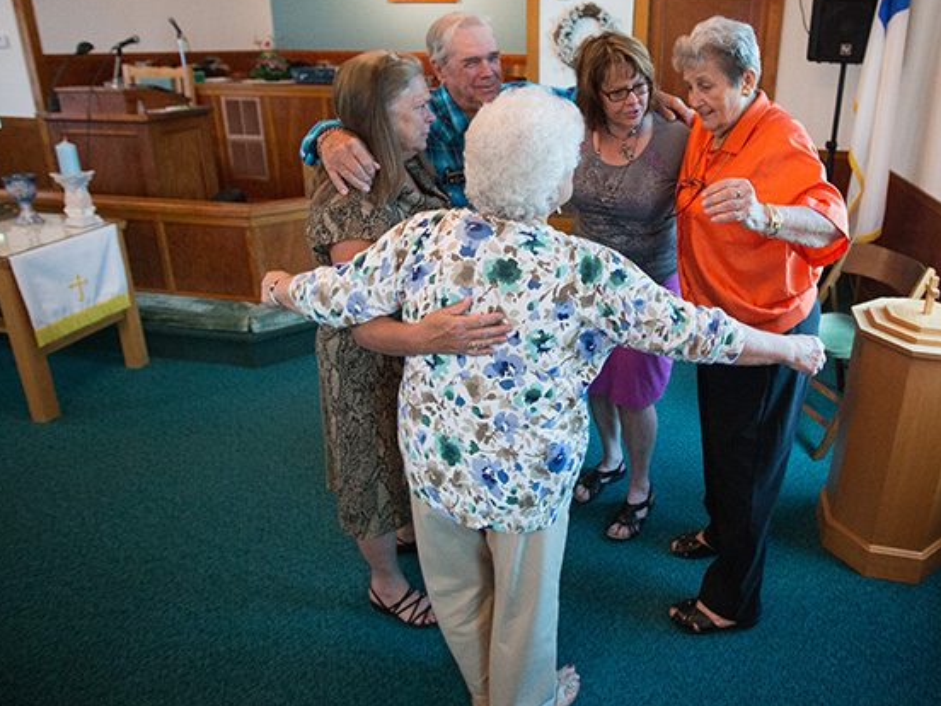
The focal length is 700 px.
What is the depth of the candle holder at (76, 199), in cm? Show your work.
Edges: (72, 174), (81, 227)
Physical size ~ 26.5 cm
Size in pixels = sqrt((81 - 72)**2 + (227 - 174)**2) = 54 px
Distance from the camera = focal length * physical size / size in pixels = 700 * 26.5 / 54 = 343.5 cm
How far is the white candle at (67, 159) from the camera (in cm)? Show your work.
Edges: (64, 139), (72, 175)
Physical size ~ 18.2 cm
Size in pixels = sqrt((72 - 64)**2 + (175 - 139)**2) = 37 px
Distance from the camera = focal length * physical size / size in pixels = 700 * 18.2 / 37 = 344.3 cm
